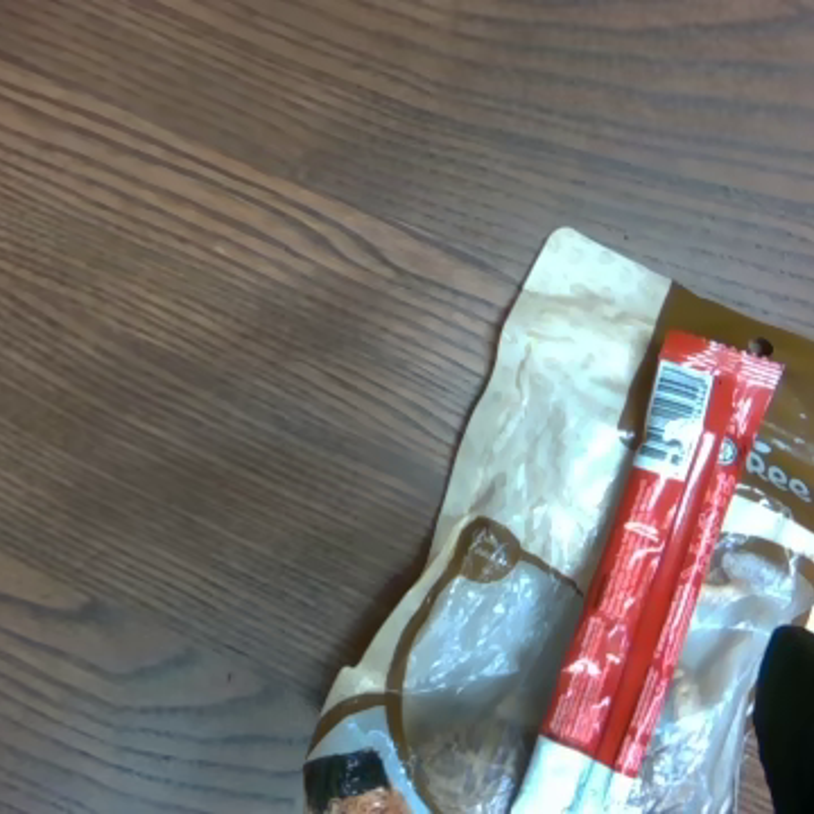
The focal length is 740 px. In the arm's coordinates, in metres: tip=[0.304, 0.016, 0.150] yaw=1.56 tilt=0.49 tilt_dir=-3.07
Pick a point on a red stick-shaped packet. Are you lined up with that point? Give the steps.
Red stick-shaped packet: pixel (715, 383)
Going straight down, the gripper lands at: (376, 523)
Error right in the image ≈ 0.099 m
Error up in the image ≈ 0.046 m
Image right, in the arm's axes = (cos(yaw), sin(yaw)) = (cos(1.56), sin(1.56)) = (0.011, 1.000)
Image up, in the arm's axes = (-sin(yaw), cos(yaw)) = (-1.000, 0.011)
Move = error right × image right + error up × image up = 0.099 × (0.011, 1.000) + 0.046 × (-1.000, 0.011) = (-0.045, 0.100) m
Target = tip + move = (0.304, 0.016) + (-0.045, 0.100) = (0.259, 0.116) m
Distance to move = √((-0.045)² + 0.100²) = 0.110 m
Lined up (within 0.02 m)? 0.110 ≥ 0.02, so no
